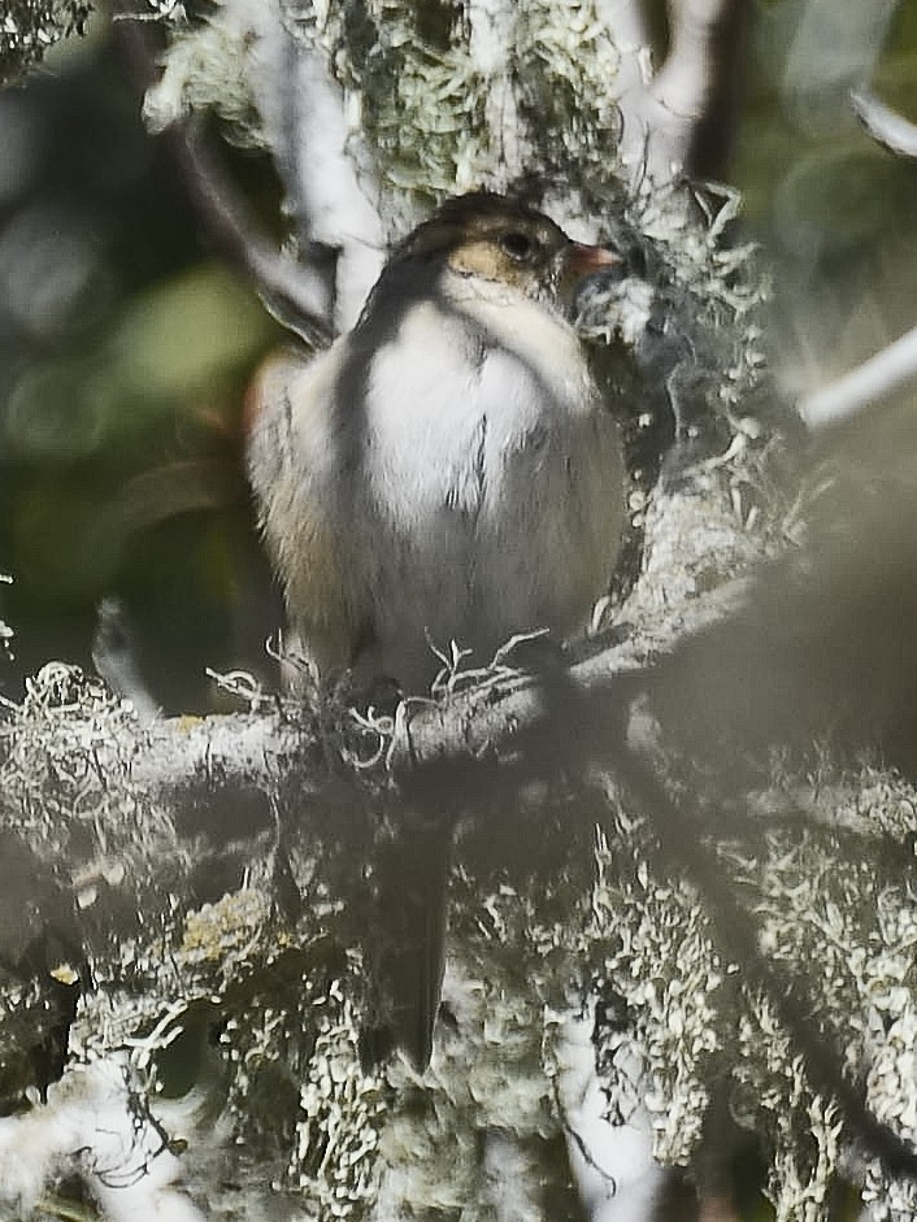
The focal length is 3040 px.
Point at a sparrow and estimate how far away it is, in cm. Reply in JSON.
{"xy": [443, 490], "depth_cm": 43.0}
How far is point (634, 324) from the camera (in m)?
0.488
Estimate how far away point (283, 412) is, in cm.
45.0
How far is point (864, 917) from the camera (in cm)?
45.7
